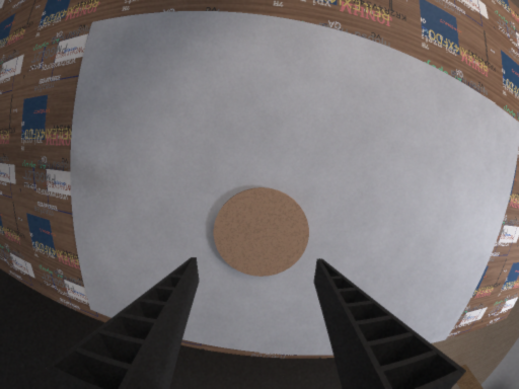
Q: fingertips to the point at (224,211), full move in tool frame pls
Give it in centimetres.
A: 2.9 cm to the left, 1.2 cm up, 7.7 cm forward
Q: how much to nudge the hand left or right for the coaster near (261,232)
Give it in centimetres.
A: 0.4 cm to the right
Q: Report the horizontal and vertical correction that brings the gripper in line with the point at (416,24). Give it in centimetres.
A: 16.8 cm to the right, 21.0 cm up
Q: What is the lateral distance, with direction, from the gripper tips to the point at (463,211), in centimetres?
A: 24.8 cm to the right
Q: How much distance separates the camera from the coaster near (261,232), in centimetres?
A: 21.3 cm
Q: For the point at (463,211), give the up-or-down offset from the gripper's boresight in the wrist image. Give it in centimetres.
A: 0.6 cm up
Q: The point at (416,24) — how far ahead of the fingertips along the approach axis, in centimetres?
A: 8.6 cm
